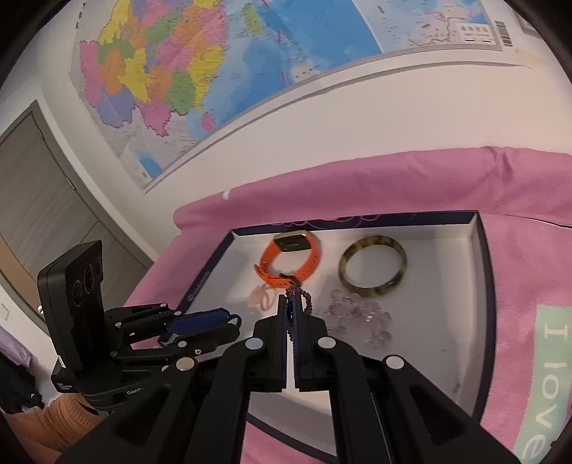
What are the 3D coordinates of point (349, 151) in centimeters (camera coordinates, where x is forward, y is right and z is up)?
(24.6, 7.7, 11.9)

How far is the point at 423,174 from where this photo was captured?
7.64 inches

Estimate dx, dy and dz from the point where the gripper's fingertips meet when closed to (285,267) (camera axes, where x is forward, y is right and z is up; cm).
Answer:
(10.9, -0.3, 1.4)

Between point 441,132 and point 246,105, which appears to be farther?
point 246,105

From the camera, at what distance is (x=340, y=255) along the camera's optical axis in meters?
0.209

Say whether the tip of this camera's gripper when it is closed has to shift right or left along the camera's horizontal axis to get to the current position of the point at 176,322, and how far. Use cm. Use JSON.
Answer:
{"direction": "left", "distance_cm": 10.0}

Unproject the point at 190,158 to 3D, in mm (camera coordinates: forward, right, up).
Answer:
(391, -197, 182)

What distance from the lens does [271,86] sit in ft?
0.707

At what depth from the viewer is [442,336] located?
112 millimetres

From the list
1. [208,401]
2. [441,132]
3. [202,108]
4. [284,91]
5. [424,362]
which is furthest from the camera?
[202,108]

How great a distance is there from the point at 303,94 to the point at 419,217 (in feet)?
0.612

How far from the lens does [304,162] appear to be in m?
0.291

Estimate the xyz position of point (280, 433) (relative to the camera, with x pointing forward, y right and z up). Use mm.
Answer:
(99, -4, -115)

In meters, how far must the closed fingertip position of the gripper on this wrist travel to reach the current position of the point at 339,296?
0.067

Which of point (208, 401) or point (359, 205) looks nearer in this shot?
point (208, 401)

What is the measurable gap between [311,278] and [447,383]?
15.2cm

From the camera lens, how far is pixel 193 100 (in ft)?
0.885

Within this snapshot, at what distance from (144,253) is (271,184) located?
1.331 meters

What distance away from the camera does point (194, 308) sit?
0.249m

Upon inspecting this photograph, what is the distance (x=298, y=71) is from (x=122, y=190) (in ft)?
3.063

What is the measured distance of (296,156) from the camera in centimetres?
28.9

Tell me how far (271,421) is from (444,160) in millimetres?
290

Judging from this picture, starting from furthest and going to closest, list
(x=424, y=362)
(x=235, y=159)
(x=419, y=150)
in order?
1. (x=235, y=159)
2. (x=419, y=150)
3. (x=424, y=362)

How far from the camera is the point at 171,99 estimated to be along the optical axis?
28.0cm

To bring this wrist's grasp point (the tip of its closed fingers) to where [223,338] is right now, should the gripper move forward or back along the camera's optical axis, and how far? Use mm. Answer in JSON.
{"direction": "forward", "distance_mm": 34}

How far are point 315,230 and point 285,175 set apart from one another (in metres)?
0.128

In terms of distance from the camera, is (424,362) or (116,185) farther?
(116,185)
